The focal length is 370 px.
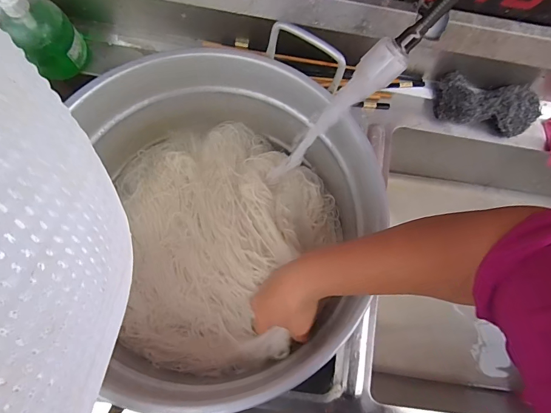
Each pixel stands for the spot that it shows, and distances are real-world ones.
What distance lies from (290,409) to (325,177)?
0.345 m

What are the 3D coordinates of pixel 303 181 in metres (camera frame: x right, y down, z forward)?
(0.046, -0.041, 0.618)

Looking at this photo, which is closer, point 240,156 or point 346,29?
point 346,29

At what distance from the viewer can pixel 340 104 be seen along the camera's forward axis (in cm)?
44.0

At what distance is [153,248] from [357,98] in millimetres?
367

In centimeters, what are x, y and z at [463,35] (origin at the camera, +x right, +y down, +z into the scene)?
(25.9, -23.5, 51.5)

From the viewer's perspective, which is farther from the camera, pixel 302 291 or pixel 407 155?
pixel 407 155

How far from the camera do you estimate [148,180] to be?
24.21 inches

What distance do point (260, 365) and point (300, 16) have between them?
47.1 cm

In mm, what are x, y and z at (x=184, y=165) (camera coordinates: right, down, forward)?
(-149, -67, 615)

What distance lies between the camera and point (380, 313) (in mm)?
817

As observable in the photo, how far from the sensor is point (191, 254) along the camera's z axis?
0.559 metres

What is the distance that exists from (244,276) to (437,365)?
483 millimetres

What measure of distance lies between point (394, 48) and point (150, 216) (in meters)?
0.419

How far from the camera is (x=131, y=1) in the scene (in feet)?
1.792

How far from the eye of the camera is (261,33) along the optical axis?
22.37 inches

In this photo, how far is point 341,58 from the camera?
1.549 feet

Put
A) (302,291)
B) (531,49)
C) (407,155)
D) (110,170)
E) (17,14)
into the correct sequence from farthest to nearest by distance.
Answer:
(407,155)
(110,170)
(531,49)
(17,14)
(302,291)

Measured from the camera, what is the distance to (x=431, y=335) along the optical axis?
0.749m

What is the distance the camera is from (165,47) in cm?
59.7

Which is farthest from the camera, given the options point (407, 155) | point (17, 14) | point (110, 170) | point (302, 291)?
point (407, 155)

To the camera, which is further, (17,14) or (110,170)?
(110,170)

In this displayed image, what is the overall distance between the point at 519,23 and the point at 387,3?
0.596 ft
